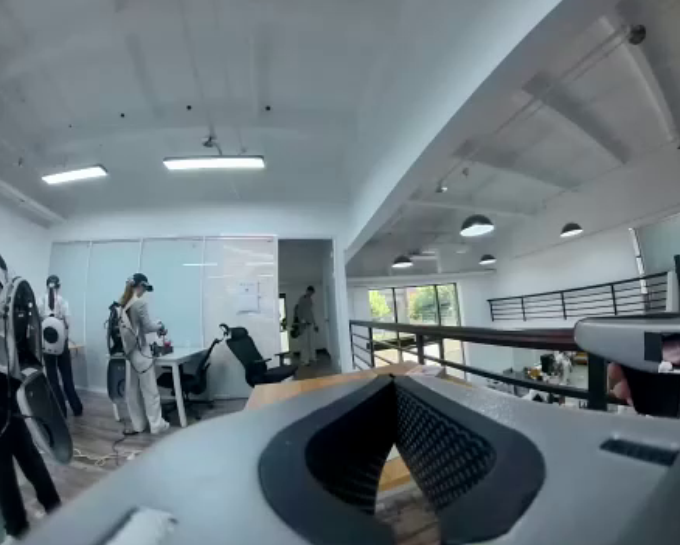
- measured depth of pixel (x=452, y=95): 3.3 feet.
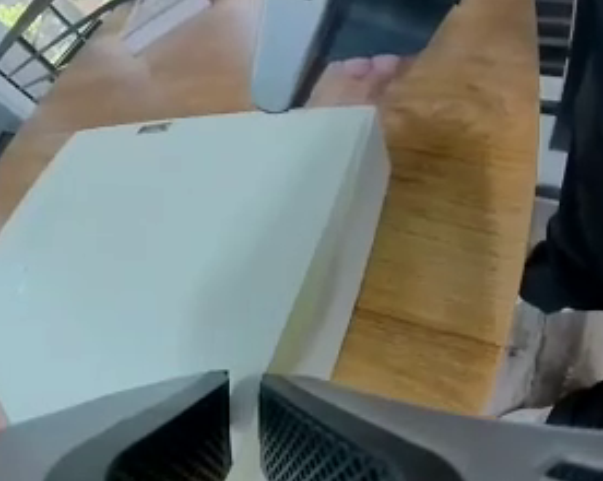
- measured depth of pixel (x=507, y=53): 0.7 feet.
